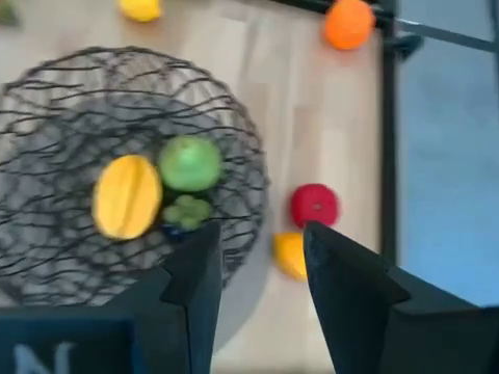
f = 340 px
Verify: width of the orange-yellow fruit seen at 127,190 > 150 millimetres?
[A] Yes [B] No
B
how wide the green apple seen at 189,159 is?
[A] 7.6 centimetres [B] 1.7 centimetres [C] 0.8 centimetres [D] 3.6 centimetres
A
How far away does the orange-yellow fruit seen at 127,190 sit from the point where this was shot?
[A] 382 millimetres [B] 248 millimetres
A
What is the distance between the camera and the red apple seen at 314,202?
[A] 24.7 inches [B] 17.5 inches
B
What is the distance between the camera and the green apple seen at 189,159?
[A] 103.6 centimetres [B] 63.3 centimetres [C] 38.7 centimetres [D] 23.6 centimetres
C
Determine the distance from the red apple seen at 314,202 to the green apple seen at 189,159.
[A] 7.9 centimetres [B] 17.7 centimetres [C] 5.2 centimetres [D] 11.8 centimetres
B
